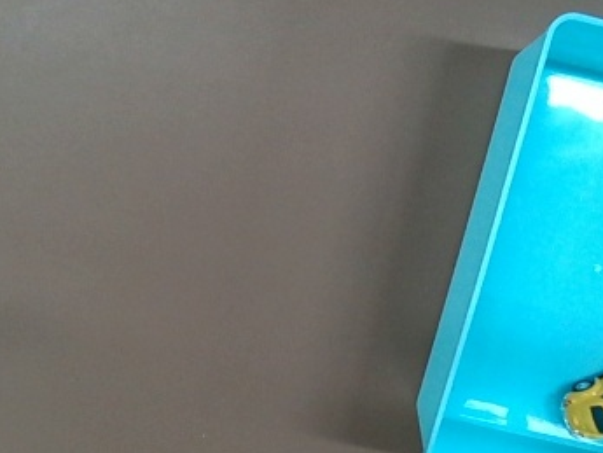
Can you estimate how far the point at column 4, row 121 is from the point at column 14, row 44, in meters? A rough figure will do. 0.06
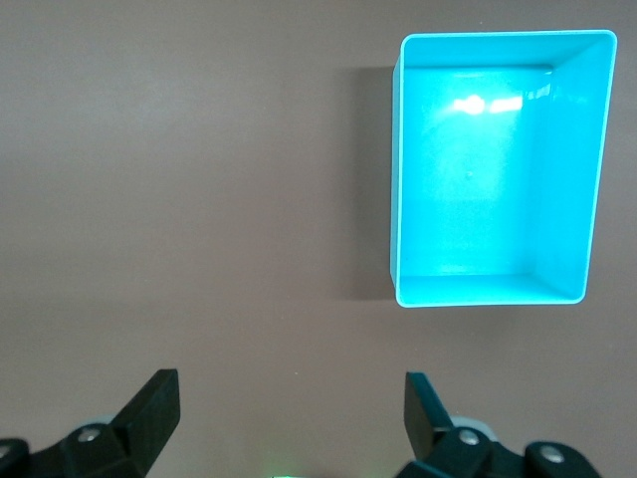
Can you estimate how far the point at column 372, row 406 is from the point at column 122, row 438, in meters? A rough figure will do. 0.58
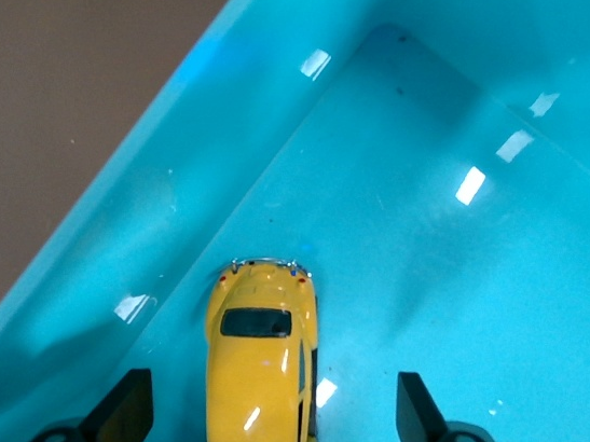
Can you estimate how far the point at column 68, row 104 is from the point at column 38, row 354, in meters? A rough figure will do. 0.12
